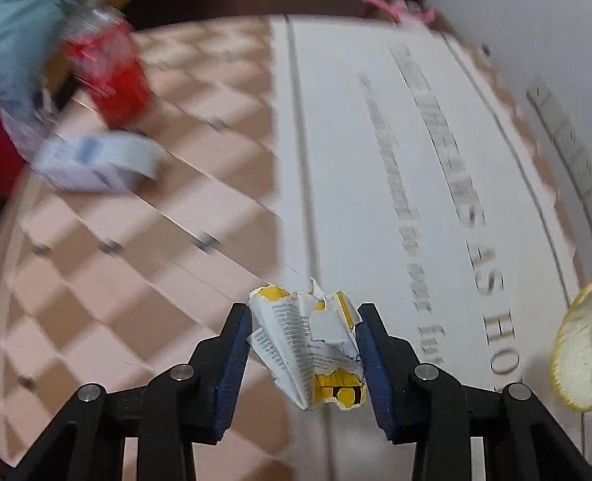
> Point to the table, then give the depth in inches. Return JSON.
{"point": [342, 145], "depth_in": 10.3}
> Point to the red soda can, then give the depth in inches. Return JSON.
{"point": [110, 70], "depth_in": 8.6}
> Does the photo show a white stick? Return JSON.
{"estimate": false}
